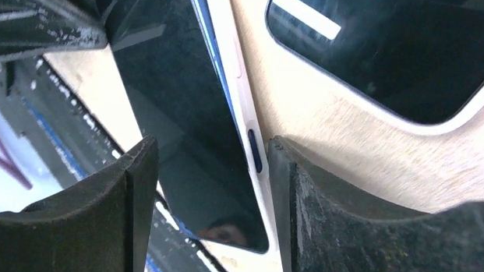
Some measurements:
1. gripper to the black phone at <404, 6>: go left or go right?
Right!
